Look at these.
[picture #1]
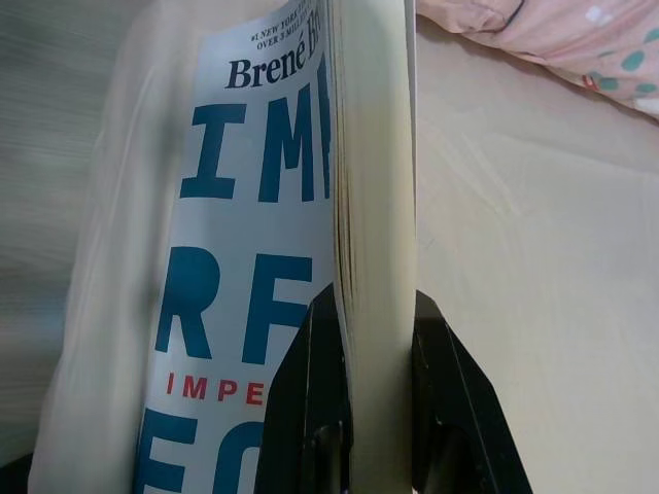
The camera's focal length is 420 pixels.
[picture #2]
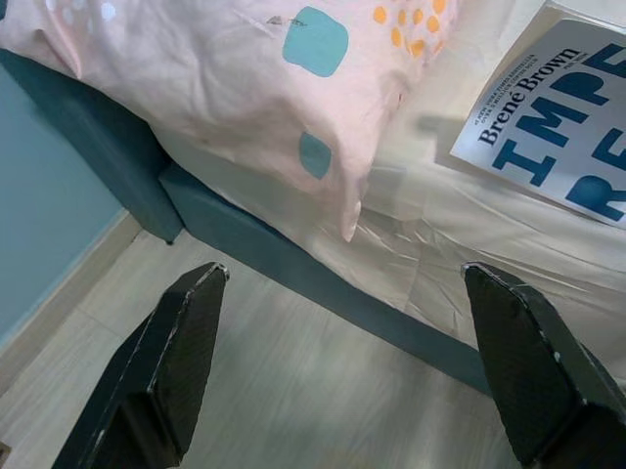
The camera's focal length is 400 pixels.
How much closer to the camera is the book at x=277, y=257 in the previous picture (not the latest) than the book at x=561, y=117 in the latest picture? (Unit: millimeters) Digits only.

154

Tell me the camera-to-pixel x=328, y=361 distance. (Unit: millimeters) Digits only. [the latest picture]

673

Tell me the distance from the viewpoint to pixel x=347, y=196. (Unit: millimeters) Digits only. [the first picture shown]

74

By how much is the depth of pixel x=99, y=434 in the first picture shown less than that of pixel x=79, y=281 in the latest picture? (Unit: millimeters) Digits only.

557

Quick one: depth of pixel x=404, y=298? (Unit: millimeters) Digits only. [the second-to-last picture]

72

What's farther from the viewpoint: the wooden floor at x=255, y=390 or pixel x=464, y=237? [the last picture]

wooden floor at x=255, y=390

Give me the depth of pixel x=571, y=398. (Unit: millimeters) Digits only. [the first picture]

240

